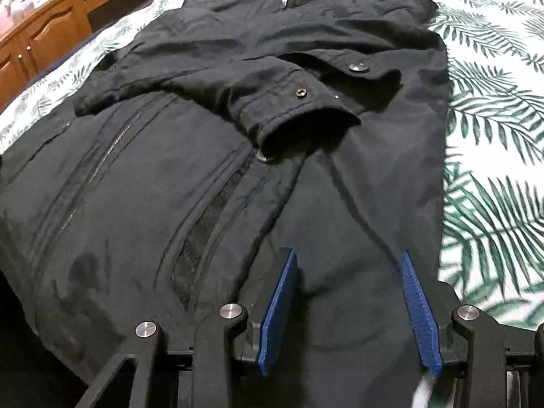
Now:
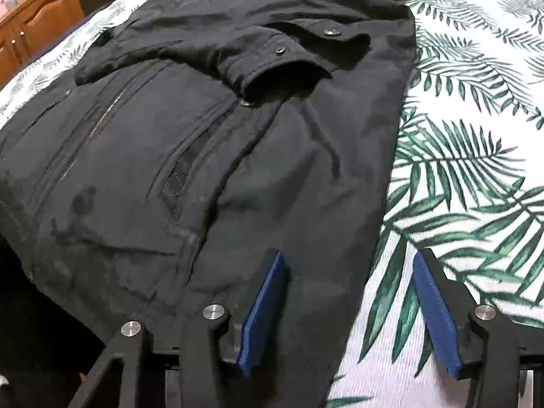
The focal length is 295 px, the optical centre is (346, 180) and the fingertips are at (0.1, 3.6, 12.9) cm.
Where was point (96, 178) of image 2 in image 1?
[99, 240]
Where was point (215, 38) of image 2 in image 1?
[226, 71]
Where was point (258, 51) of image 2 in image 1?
[276, 91]
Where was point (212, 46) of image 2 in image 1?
[222, 82]
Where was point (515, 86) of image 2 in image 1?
out of view
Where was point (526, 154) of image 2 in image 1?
out of view
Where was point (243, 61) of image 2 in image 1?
[258, 104]
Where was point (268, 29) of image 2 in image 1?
[286, 63]
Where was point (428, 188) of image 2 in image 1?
[481, 273]
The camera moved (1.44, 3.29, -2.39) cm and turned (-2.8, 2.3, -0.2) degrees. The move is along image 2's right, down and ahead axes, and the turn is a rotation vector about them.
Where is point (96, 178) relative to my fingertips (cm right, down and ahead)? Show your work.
In image 1: (99, 240)
Lens distortion: too large to triangulate
Depth by eye ≈ 14.9 cm
Right of the camera ≈ -17.3 cm
Down from the camera ≈ -0.2 cm
From the fingertips = (right, down, depth) - fingertips = (-17.3, -0.2, 14.9) - (0.1, 3.6, 12.9) = (-17.4, -3.8, 2.0) cm
Between the fingers? no
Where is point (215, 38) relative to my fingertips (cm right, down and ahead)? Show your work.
In image 1: (226, 71)
Lens distortion: too large to triangulate
Depth by eye ≈ 24.2 cm
Right of the camera ≈ -12.7 cm
Down from the camera ≈ -13.8 cm
From the fingertips = (right, down, depth) - fingertips = (-12.7, -13.8, 24.2) - (0.1, 3.6, 12.9) = (-12.8, -17.4, 11.3) cm
Between the fingers? no
